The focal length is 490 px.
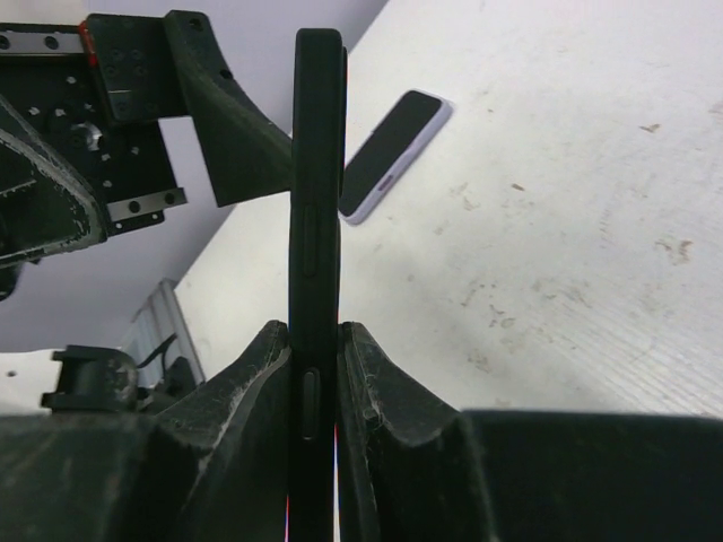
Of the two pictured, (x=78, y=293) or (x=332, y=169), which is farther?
(x=78, y=293)

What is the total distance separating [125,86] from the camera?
0.224 meters

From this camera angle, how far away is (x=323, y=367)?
0.389 feet

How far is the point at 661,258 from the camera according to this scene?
298 mm

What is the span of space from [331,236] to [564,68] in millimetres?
374

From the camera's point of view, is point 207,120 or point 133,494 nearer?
point 133,494

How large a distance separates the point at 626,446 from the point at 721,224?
1.030 feet

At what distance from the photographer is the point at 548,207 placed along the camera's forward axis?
0.363m

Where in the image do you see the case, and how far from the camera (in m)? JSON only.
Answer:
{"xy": [316, 191], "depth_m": 0.119}

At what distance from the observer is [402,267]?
430mm

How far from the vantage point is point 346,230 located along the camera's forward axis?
507mm

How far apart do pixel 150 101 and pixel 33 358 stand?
1.019 ft

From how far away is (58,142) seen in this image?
0.682 ft

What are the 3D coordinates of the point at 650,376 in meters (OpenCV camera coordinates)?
(0.154, 0.057, 0.274)

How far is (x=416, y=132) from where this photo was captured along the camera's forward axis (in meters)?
0.484

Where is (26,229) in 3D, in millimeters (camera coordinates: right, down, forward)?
(-121, -15, 167)

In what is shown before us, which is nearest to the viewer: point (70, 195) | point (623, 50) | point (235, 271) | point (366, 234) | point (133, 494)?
point (133, 494)

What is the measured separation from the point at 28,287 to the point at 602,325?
71.4 centimetres
